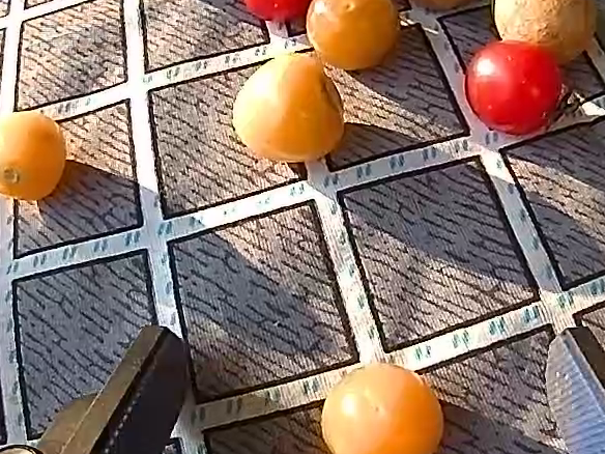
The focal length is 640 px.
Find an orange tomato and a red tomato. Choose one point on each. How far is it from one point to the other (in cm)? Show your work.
Orange tomato: pixel (382, 417), depth ≈ 10.3 cm
Red tomato: pixel (514, 84), depth ≈ 13.7 cm
Offset in the image plane ≈ 6.8 cm
Depth offset = 13.7 - 10.3 = 3.4 cm
Straight-line distance = sqrt(offset in the image plane^2 + depth offset^2) = sqrt(6.8^2 + 3.4^2) = 7.6 cm
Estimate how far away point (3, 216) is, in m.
0.142
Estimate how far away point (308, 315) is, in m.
0.129
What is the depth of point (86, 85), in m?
0.161
